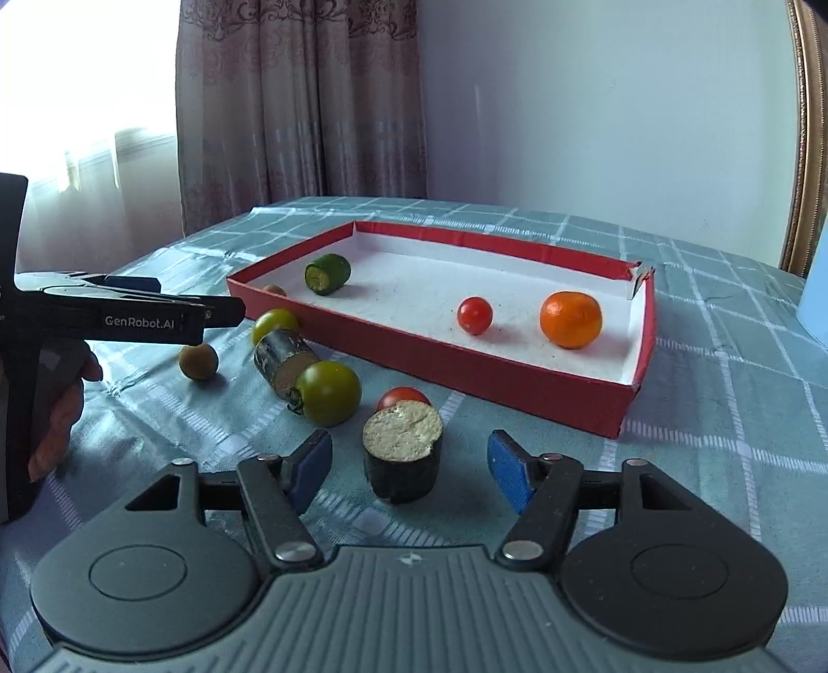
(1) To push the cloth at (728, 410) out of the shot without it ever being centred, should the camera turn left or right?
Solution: Left
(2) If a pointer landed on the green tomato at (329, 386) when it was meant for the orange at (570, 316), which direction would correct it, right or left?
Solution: Right
